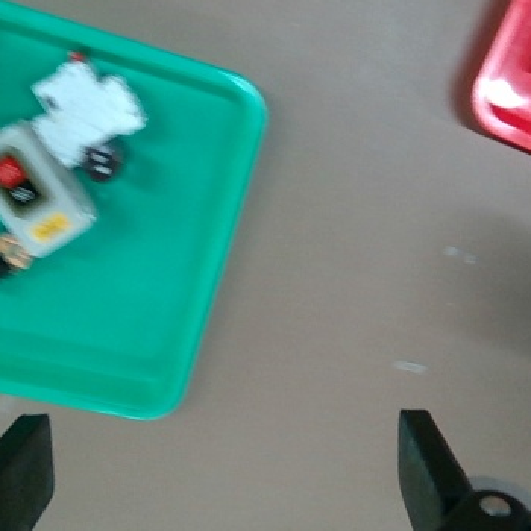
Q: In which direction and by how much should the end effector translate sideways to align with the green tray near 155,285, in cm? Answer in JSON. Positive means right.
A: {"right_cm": -9.2}
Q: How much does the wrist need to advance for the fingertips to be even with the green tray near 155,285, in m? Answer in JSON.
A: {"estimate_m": 0.375}
